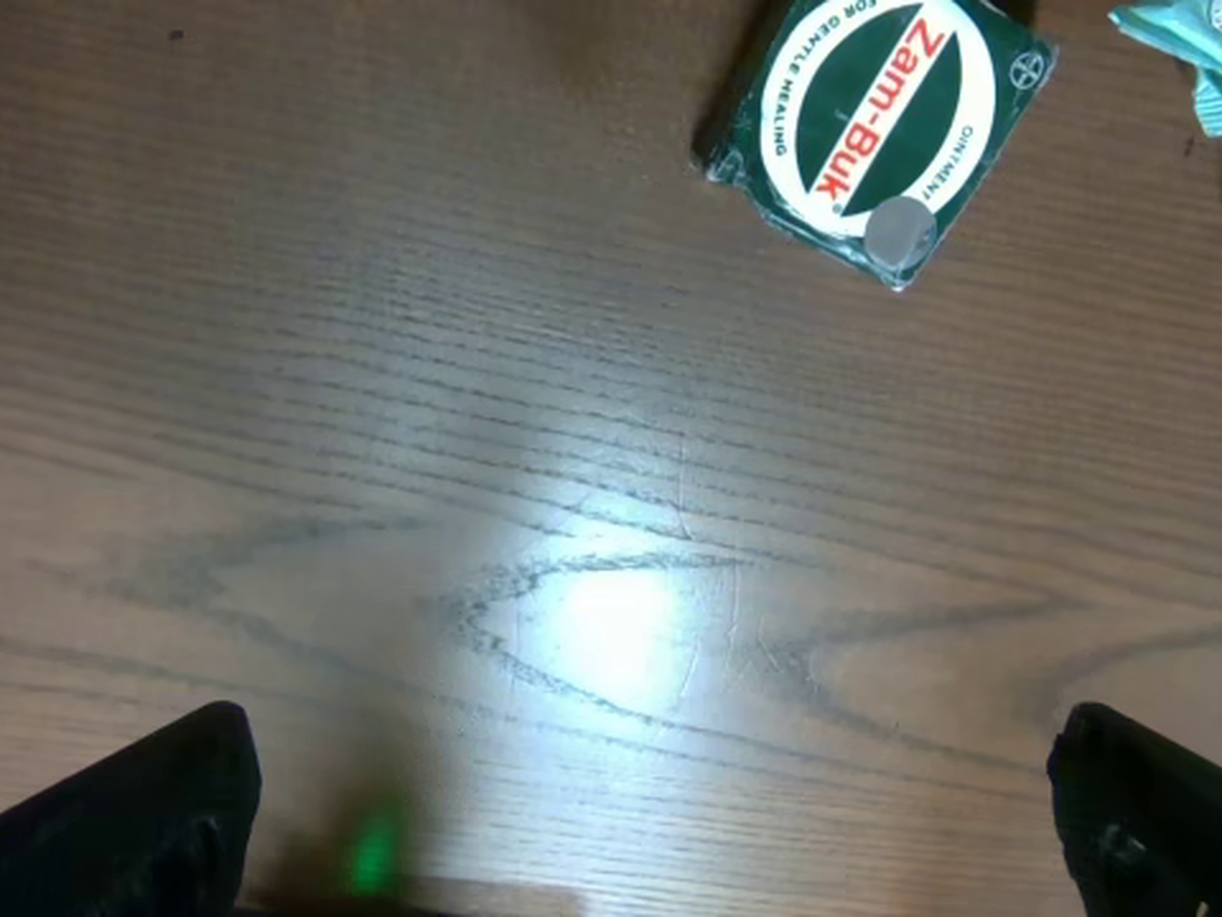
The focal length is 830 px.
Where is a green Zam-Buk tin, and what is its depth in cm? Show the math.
Position in the image: (887, 90)
Edges: (765, 41), (982, 178)
Size in pixels = √((982 − 765)² + (178 − 41)²) = 257 px
True size ≈ 6.1 cm
Distance = focal length × true size ÷ size in pixels = 830 × 6.1 ÷ 257 = 19.7 cm
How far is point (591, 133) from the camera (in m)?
0.21
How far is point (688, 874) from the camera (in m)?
0.34
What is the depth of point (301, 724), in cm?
29.7
